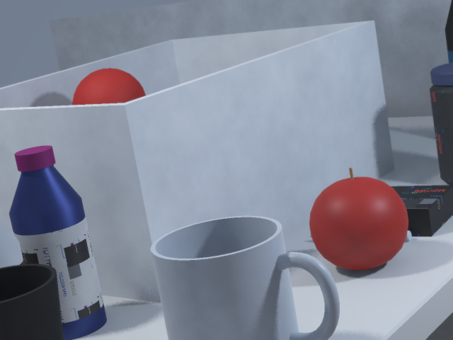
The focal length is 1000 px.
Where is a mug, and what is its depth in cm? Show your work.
Pixel: (236, 282)
Edges: (156, 278), (332, 278)
Size in the image = 332 - 156 = 176 px
Actual size ≈ 11.4 cm
Depth = focal length × actual size / size in the image = 1000 × 11.4 / 176 = 64.8 cm
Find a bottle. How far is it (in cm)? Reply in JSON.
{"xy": [57, 239], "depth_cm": 77.7}
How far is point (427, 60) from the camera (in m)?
1.402
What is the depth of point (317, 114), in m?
1.015
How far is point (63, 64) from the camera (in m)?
1.801
